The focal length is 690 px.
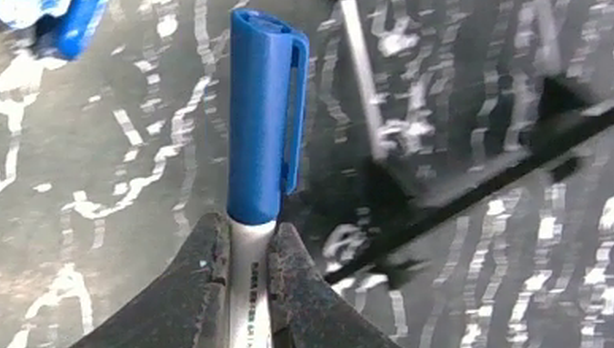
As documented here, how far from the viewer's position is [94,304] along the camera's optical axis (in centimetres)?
27.8

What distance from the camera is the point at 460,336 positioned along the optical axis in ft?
1.461

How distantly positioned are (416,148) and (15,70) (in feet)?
0.737

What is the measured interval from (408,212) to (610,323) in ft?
0.962

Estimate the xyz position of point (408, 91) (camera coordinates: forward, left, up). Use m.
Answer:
(0.379, -0.055, 0.045)

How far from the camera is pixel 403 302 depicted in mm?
404

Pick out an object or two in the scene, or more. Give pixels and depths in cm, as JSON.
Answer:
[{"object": "marker", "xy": [262, 108], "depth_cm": 12.7}]

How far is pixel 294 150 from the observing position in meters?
0.136

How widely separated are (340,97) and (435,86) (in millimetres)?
73

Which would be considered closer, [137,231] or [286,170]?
[286,170]

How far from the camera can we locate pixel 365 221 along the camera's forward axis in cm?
37.3

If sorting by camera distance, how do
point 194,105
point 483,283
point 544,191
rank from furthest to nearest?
point 544,191
point 483,283
point 194,105

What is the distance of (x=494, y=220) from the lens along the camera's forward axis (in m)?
0.449

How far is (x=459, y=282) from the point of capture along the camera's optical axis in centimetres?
43.6

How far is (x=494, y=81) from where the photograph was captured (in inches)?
16.82

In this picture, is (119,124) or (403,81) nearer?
(119,124)

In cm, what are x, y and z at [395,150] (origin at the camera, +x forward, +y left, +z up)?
(38.0, -4.8, 1.3)

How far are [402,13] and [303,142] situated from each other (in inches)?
3.54
